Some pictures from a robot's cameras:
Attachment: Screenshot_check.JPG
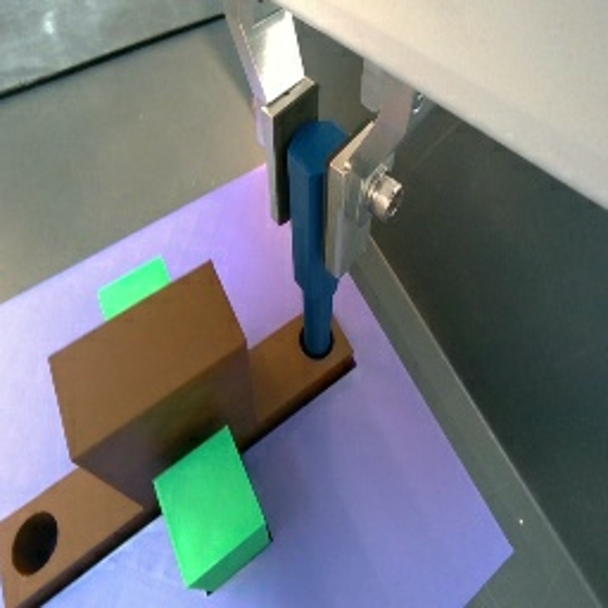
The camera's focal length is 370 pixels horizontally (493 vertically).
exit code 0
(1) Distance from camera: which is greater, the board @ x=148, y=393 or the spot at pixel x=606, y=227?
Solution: spot at pixel x=606, y=227
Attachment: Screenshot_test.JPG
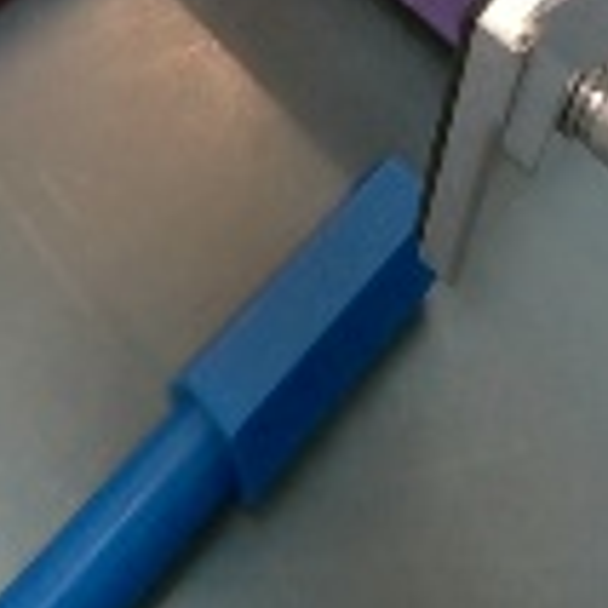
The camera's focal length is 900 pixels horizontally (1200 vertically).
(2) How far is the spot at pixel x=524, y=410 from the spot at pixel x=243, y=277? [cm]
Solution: 5.9
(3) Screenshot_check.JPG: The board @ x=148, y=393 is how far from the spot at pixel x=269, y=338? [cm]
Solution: 9.3
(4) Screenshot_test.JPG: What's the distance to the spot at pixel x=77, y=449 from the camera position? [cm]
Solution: 16.8
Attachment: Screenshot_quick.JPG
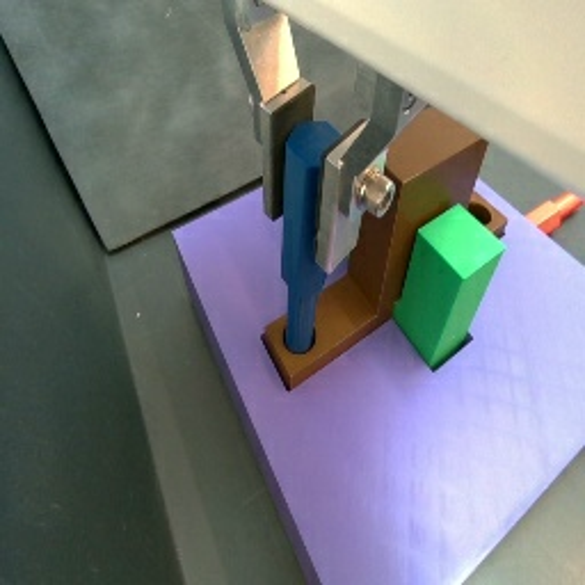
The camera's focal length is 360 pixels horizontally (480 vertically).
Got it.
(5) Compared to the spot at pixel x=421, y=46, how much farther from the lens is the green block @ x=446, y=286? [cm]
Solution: 10.6
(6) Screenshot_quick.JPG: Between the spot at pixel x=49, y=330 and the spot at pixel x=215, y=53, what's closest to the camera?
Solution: spot at pixel x=49, y=330
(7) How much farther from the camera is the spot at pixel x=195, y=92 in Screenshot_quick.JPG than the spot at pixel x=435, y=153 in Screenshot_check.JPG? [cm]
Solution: 9.8
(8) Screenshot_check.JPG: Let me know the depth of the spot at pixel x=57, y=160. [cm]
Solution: 33.6
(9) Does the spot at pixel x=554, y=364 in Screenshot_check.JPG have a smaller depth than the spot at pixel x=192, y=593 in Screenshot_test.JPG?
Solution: No.
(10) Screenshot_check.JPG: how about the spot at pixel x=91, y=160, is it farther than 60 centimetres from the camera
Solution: No.
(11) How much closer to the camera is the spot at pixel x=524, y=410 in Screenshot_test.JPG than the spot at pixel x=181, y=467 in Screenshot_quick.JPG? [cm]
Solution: 5.2
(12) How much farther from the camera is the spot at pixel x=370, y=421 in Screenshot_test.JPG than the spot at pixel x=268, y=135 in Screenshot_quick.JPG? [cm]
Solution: 4.7
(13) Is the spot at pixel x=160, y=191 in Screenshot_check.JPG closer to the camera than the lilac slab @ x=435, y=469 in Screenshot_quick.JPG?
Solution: No.
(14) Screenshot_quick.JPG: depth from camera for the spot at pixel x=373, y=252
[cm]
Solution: 19.3
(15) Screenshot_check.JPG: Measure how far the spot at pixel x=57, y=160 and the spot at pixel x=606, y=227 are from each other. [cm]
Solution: 40.8
